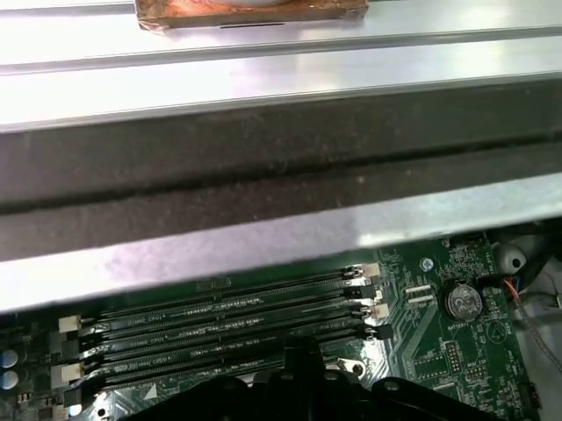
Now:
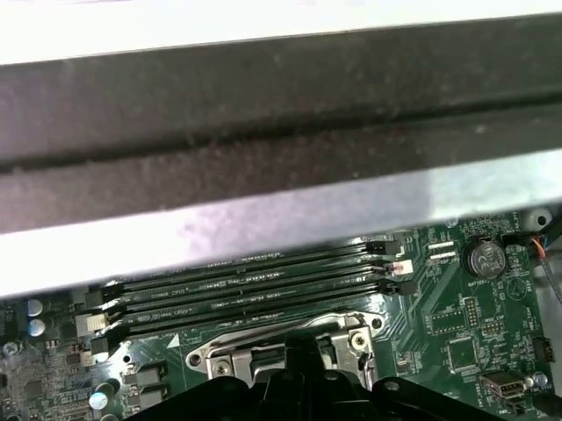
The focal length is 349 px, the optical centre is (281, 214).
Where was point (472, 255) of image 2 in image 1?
[449, 298]
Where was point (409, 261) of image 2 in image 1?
[385, 305]
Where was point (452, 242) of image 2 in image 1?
[429, 285]
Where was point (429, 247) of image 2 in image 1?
[407, 291]
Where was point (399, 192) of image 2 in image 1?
[293, 231]
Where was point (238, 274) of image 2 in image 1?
[217, 321]
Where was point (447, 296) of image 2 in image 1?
[427, 340]
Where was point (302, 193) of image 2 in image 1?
[211, 233]
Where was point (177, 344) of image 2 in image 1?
[155, 395]
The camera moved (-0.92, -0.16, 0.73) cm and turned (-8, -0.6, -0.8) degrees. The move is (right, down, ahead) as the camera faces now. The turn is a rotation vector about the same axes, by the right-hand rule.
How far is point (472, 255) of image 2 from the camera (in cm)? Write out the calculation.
Same point in image 1: (449, 298)
Lens distortion: small
With the camera's turn undone = (449, 298) rotated by (8, 0.6, 0.8) degrees = (449, 250)
Disparity in x = 449 − 472 = -23 px
Pixels from centre = 449 − 281 = 168 px
Depth = (focal length × move right − pixels from centre × move ahead) ÷ disparity = (349 × (-0.92) − 168 × 0.73) ÷ (-23) = (-321.08 − 122.64) ÷ (-23) = -443.72 ÷ (-23) = 19.3 cm
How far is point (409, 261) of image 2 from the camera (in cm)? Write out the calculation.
Same point in image 1: (385, 305)
Lens distortion: small
With the camera's turn undone = (385, 305) rotated by (8, 0.6, 0.8) degrees = (385, 256)
Disparity in x = 385 − 409 = -24 px
Pixels from centre = 385 − 281 = 104 px
Depth = (focal length × move right − pixels from centre × move ahead) ÷ disparity = (349 × (-0.92) − 104 × 0.73) ÷ (-24) = (-321.08 − 75.92) ÷ (-24) = -397 ÷ (-24) = 16.5 cm
